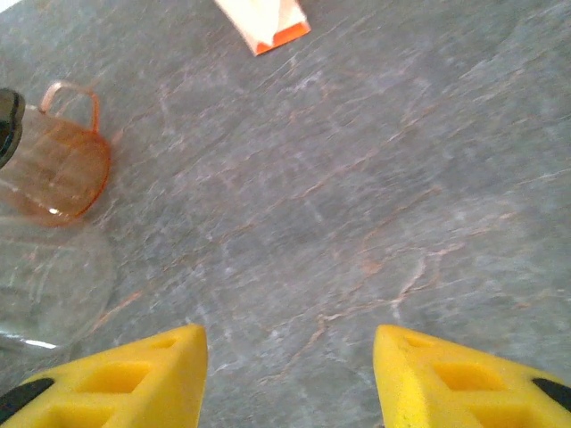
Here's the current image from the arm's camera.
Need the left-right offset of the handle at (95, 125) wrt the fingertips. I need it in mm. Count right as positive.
-190
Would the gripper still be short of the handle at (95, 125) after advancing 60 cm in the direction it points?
no
